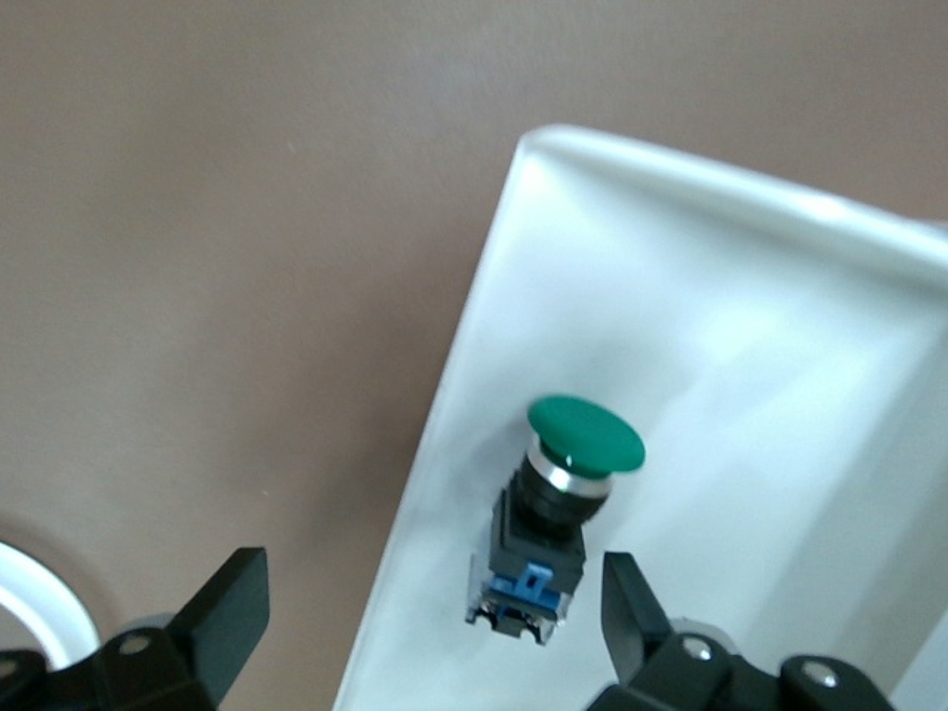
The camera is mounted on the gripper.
**Question:** Which side of the gripper, from the camera's view, would a correct description put the button located at (569, 496) on, left or right?
**Answer:** right

**Question:** If the picture stays fixed, which way must the frame move to put the drawer located at (769, 326) in the centre, right or left?
**Answer:** right

